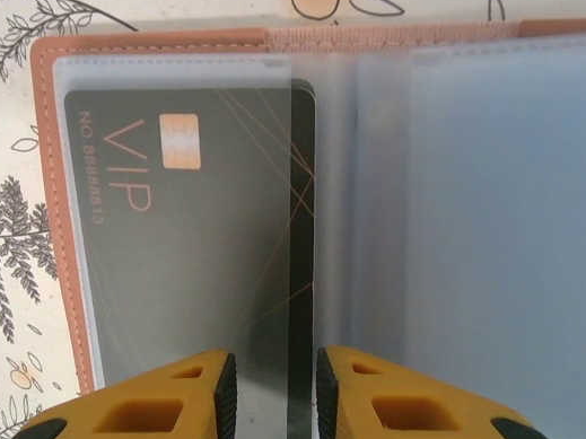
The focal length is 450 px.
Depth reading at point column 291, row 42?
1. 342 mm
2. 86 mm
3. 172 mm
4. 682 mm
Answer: 2.
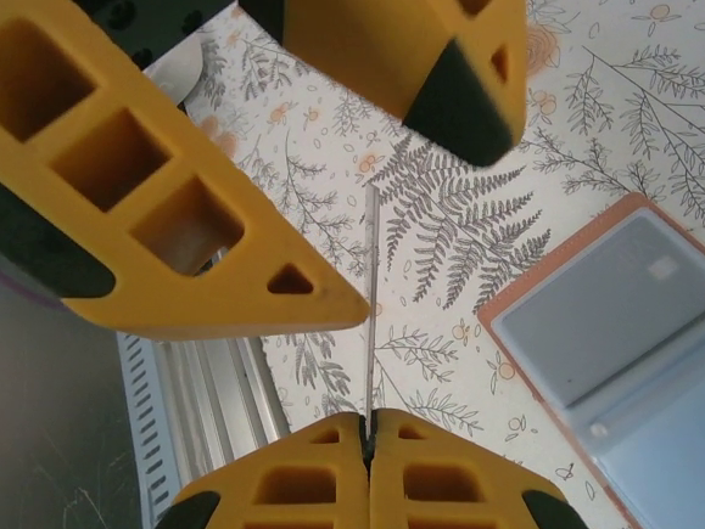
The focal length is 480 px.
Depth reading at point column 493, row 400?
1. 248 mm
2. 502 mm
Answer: 1.
